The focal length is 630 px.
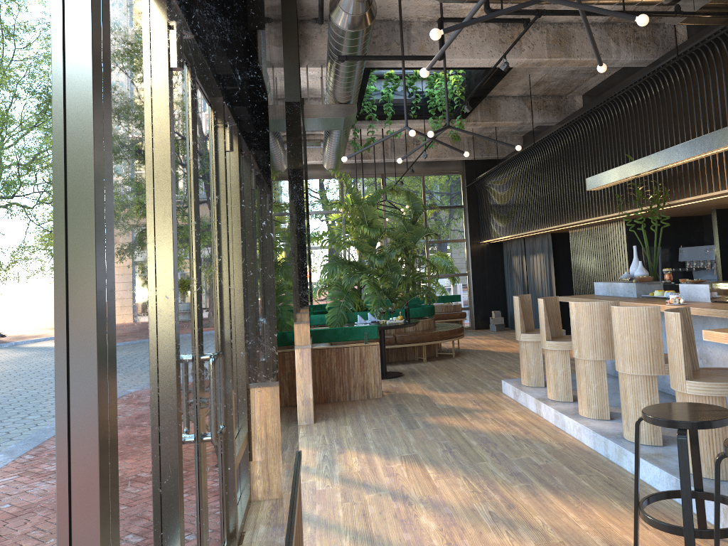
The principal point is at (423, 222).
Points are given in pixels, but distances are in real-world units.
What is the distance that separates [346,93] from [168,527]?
20.1 feet

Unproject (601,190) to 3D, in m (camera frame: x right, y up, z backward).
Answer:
(2.44, 0.44, -8.68)

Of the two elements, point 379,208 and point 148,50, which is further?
point 379,208

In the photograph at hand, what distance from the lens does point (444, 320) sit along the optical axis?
46.8ft

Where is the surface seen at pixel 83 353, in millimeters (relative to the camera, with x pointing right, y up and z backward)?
(-743, -286, -1377)

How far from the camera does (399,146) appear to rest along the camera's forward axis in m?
14.2

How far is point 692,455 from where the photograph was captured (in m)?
3.29

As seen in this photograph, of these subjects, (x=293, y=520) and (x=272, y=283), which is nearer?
(x=272, y=283)

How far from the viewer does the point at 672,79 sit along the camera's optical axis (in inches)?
266

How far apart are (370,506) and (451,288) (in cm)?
1109

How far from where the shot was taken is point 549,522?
3.57m

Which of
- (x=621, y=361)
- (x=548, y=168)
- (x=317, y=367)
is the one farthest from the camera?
(x=548, y=168)

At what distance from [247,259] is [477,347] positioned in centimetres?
1039

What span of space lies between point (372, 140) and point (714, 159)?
17.3 ft

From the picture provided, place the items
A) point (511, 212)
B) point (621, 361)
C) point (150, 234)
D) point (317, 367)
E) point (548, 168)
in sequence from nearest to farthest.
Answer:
point (150, 234) < point (621, 361) < point (317, 367) < point (548, 168) < point (511, 212)

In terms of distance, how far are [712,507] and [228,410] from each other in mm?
2997

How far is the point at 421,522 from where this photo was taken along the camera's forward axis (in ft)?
12.0

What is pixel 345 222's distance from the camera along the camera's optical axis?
48.3ft

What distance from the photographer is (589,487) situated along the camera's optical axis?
13.4 feet

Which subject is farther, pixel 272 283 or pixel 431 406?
pixel 431 406

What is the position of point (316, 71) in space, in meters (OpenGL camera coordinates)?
(-1.57, 2.21, -9.22)

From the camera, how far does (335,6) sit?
17.0 ft

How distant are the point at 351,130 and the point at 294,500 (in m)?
11.6
